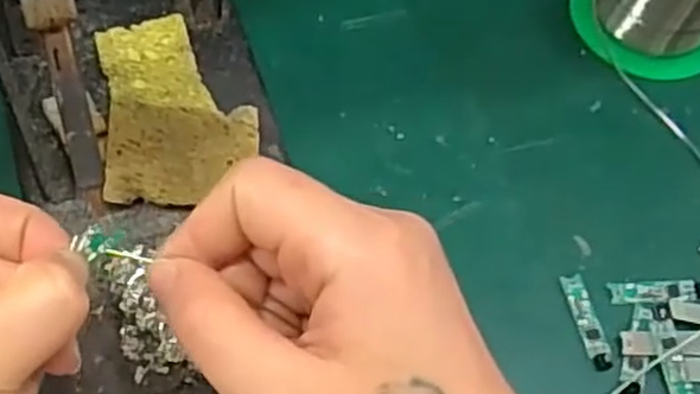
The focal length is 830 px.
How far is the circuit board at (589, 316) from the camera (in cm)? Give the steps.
Edge pixels: (567, 276), (607, 370)
Actual size: about 3.7 cm
Apparent size = sqrt((607 - 567)^2 + (370 - 276)^2) = 102 px
Depth = focal length * actual size / apparent size = 830 * 3.7 / 102 = 30.1 cm
